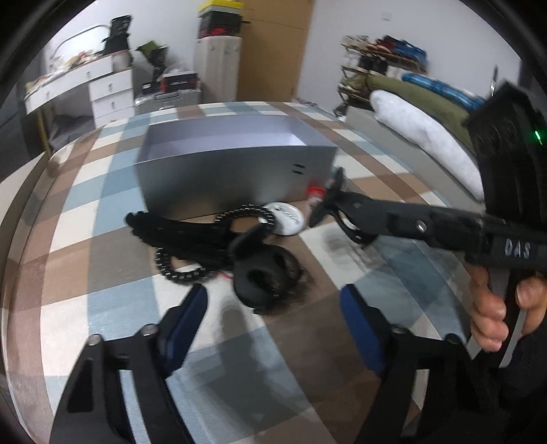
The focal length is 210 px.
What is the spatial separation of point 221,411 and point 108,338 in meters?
0.089

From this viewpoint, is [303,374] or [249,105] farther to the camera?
[249,105]

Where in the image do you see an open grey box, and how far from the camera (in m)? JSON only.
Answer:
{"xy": [239, 171], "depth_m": 0.164}

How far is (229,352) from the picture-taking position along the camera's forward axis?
112mm

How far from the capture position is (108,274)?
0.128m

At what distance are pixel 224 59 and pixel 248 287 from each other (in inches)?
66.73

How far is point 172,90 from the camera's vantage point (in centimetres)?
100.8

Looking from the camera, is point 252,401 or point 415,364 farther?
point 252,401

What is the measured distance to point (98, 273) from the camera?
127 millimetres

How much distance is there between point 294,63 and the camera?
178.0 cm

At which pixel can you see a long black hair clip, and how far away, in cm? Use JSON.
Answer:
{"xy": [178, 236], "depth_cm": 14.7}

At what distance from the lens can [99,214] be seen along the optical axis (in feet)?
0.548

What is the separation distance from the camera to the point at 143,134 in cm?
30.8

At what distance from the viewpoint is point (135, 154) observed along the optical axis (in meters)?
0.255

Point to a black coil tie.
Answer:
(185, 273)

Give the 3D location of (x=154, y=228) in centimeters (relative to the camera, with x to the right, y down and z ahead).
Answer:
(-9.2, -0.4, 14.3)

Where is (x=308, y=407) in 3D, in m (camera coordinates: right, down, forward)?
(0.021, 0.104, 0.093)

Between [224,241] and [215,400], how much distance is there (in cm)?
10.8

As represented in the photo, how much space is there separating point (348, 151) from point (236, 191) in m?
0.269
